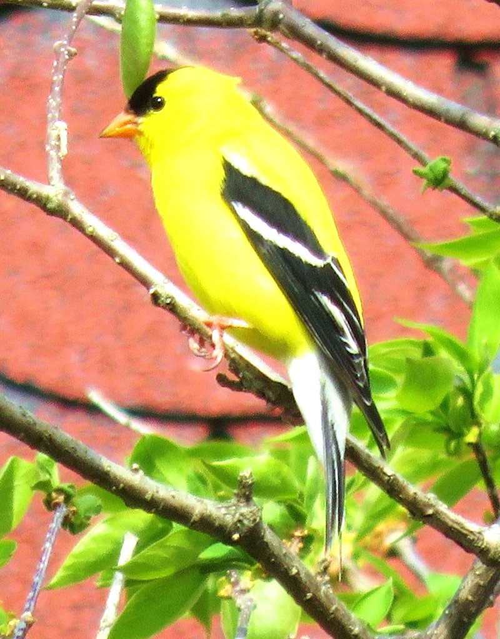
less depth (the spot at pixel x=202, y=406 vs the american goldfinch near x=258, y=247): The american goldfinch near x=258, y=247
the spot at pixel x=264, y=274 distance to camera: 41.1 centimetres
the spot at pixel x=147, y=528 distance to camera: 32.4 centimetres
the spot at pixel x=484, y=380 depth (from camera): 34.4 centimetres
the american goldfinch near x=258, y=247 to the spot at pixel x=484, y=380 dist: 8.5 centimetres
